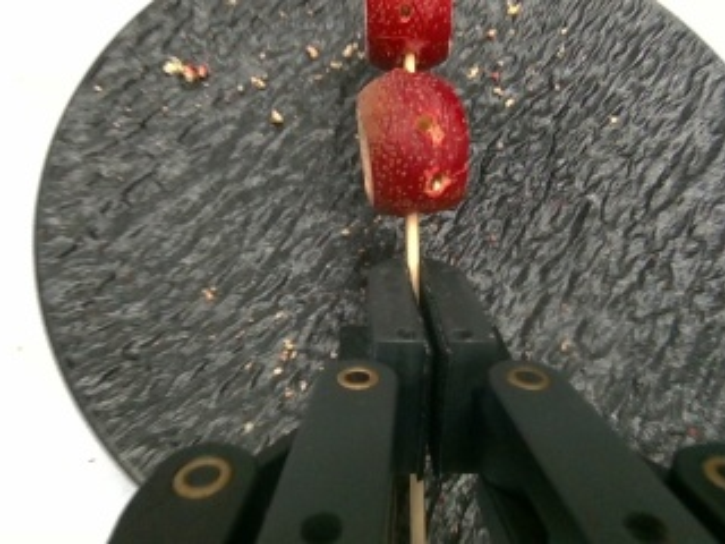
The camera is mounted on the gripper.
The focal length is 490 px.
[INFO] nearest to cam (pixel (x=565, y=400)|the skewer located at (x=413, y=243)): Pixel (x=565, y=400).
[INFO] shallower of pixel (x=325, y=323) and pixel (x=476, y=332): Pixel (x=476, y=332).
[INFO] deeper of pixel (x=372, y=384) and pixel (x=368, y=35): Pixel (x=368, y=35).
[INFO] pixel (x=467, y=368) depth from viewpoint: 77 millimeters.
